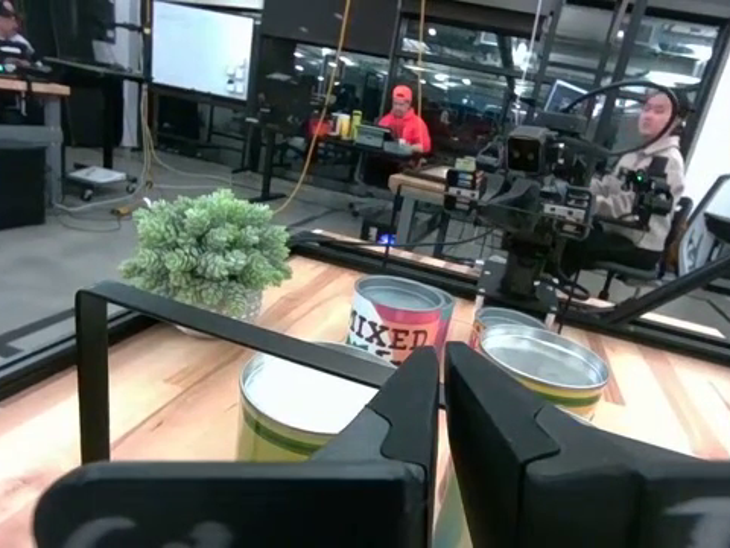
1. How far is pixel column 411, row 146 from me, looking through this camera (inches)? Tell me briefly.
Pixel column 411, row 146 sits 148.4in from the camera.
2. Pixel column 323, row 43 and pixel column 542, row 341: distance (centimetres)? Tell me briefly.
The estimated distance from pixel column 542, row 341 to pixel column 323, row 43 is 437.3cm.
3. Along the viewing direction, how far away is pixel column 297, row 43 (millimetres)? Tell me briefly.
The estimated depth of pixel column 297, row 43 from the camera is 4209mm.
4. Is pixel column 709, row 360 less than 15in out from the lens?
no
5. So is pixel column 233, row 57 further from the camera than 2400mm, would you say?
yes
